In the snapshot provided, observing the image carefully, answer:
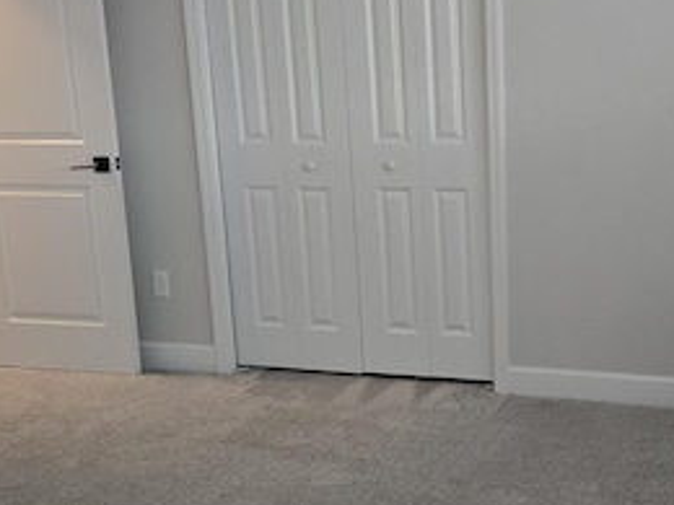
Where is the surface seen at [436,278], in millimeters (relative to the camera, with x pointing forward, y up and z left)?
(4451, -106, -414)

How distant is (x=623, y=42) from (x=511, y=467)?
1593mm

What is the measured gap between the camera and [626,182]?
13.1ft

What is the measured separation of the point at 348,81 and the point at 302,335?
44.5 inches

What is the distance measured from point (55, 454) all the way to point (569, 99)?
2288mm

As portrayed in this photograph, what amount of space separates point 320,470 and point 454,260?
1.12 metres

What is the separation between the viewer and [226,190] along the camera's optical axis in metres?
4.79

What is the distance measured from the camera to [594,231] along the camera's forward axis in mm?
4096

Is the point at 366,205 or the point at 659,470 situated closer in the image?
the point at 659,470

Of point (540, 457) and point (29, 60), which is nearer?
point (540, 457)

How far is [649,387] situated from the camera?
13.5 feet

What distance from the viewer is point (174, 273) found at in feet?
16.2

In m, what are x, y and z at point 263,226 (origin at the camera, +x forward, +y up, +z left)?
(4.76, 0.11, 0.31)

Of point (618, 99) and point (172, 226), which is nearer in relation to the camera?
point (618, 99)

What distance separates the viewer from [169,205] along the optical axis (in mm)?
4881

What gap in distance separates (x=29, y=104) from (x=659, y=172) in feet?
8.90

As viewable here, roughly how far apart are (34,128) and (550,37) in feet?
7.57

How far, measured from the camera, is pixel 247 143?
15.4 ft

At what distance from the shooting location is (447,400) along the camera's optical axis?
433cm

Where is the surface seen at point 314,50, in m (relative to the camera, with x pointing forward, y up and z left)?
(4.47, 0.82, 0.08)

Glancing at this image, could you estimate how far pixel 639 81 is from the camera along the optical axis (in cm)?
390
